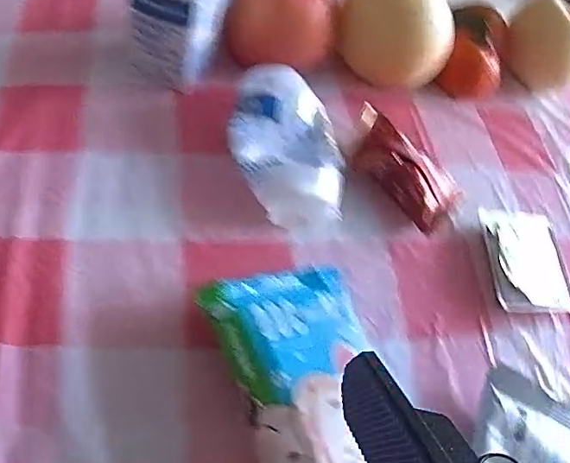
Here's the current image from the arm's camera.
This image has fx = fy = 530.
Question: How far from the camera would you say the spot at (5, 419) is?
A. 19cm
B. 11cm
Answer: A

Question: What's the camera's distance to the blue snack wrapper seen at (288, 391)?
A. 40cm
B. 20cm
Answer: B

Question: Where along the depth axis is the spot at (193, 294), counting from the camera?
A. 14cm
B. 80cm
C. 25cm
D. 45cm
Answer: C

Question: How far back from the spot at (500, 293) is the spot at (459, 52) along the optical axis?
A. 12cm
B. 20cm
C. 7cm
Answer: C

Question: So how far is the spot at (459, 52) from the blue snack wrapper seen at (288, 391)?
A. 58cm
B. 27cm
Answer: B

